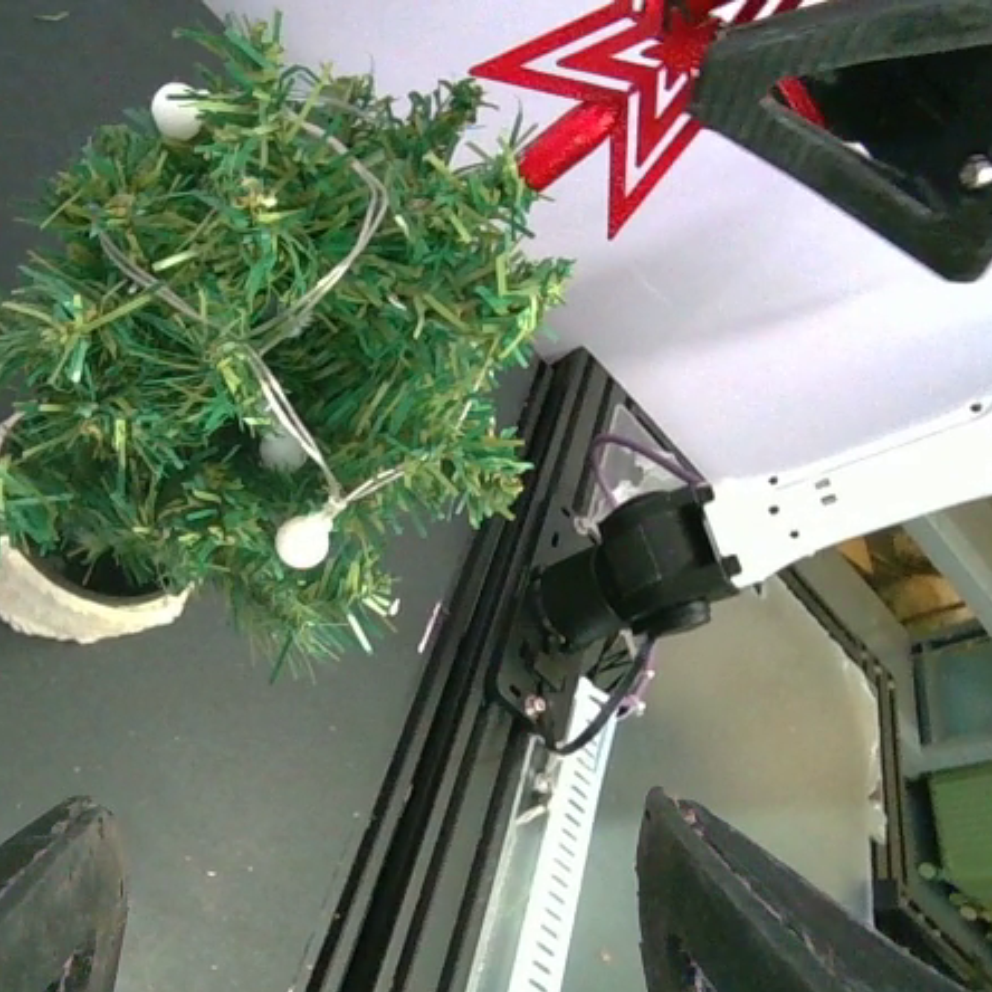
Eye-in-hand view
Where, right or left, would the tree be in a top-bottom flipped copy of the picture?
left
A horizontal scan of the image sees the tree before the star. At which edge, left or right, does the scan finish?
right
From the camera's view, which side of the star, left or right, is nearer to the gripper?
left
